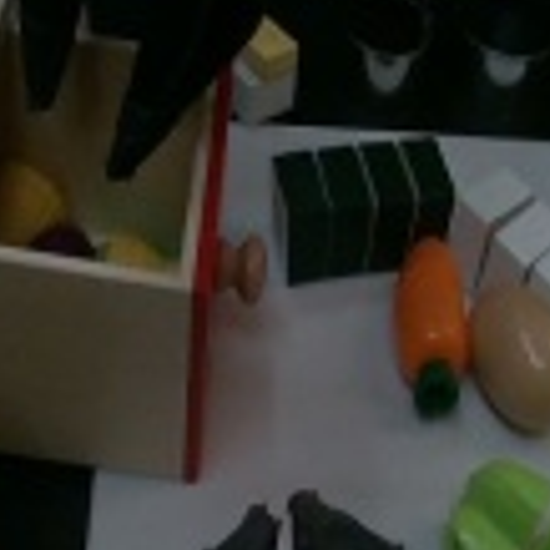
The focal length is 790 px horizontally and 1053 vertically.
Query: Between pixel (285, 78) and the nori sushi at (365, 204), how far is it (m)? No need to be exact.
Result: Approximately 0.11 metres
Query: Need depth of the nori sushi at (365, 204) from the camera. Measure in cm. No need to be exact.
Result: Approximately 37 centimetres
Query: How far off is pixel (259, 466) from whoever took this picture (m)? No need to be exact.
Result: Approximately 0.32 metres
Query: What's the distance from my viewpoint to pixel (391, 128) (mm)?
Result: Approximately 464 millimetres
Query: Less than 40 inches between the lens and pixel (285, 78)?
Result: Yep
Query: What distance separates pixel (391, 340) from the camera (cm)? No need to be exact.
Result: Approximately 37 centimetres
